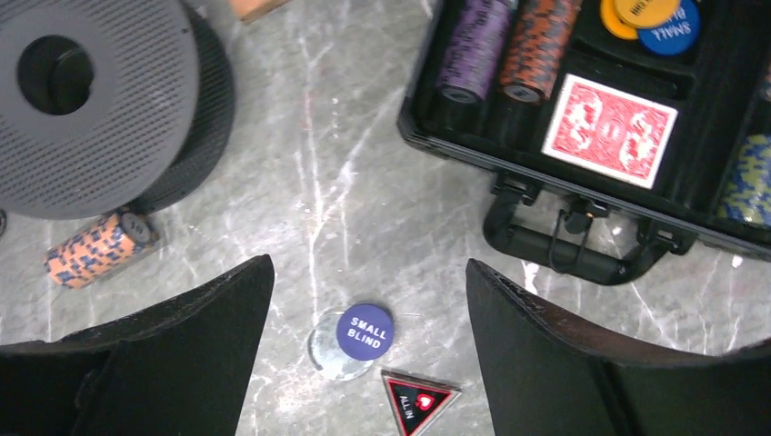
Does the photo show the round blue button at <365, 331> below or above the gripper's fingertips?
below
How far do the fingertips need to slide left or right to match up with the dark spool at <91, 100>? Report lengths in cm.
19.7 cm to the left
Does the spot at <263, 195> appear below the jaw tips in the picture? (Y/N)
N
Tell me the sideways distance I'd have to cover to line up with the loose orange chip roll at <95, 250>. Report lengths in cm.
21.6 cm to the left
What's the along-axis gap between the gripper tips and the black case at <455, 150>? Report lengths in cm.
roughly 13.5 cm
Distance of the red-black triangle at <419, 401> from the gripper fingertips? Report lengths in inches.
roughly 9.2 in
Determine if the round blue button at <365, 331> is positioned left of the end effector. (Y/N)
Y
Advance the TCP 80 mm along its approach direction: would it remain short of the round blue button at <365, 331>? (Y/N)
N
